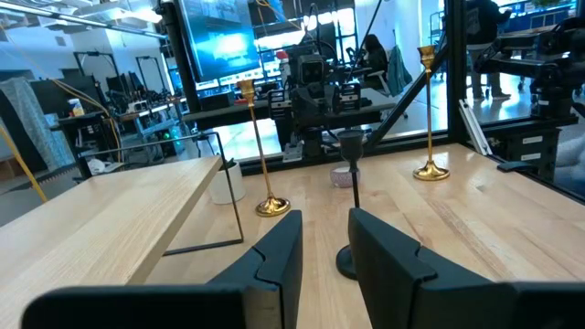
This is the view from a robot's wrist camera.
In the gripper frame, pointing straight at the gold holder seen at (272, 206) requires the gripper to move down.
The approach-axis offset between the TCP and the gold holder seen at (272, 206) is 16in.
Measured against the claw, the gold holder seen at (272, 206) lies left.
